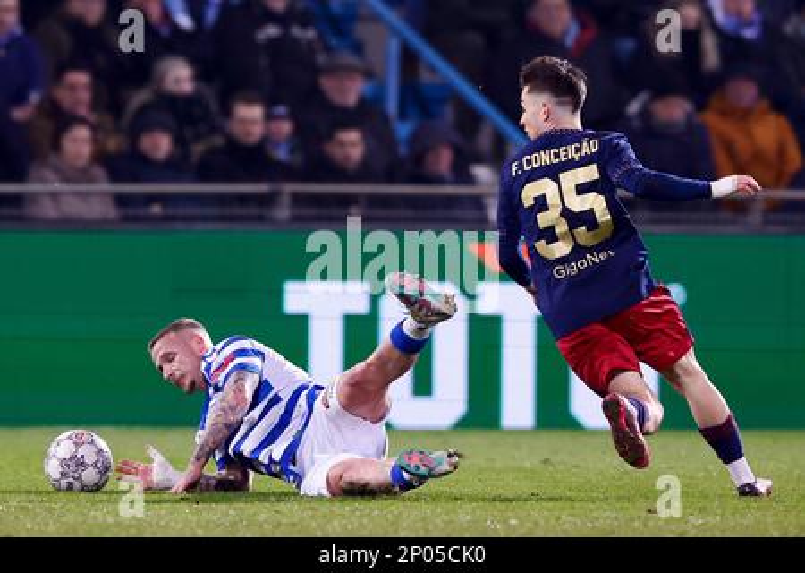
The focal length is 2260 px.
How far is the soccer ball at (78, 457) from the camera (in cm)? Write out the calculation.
Opposite edges: (43, 461), (113, 461)
Real span ≈ 33.9 cm
Span in the image = 113 - 43 = 70 px
Distance = focal length × real span / span in the image = 2260 × 33.9 / 70 = 1094.5 cm
